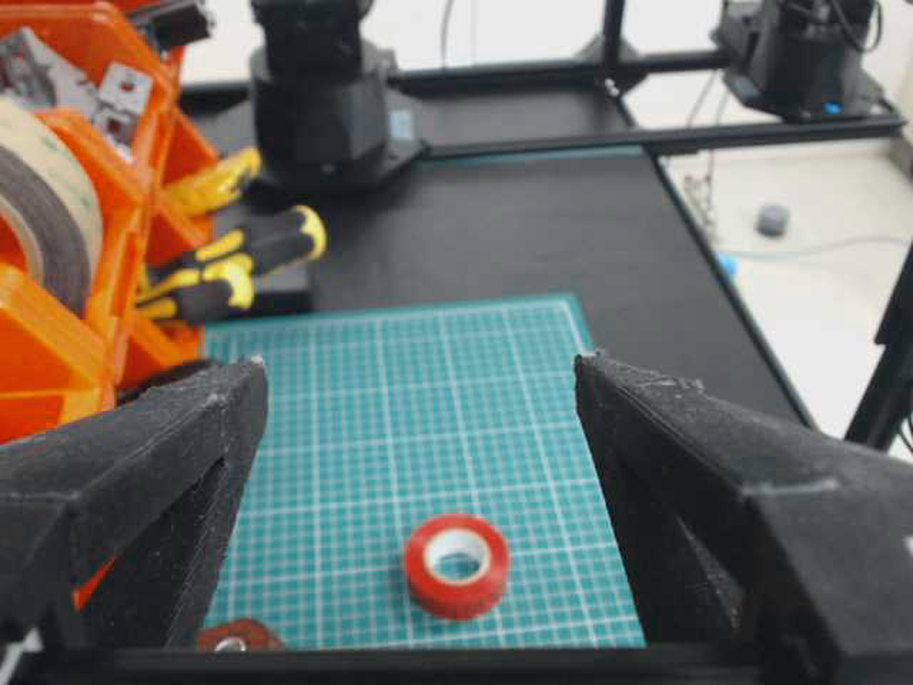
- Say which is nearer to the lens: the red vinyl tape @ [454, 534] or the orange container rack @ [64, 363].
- The orange container rack
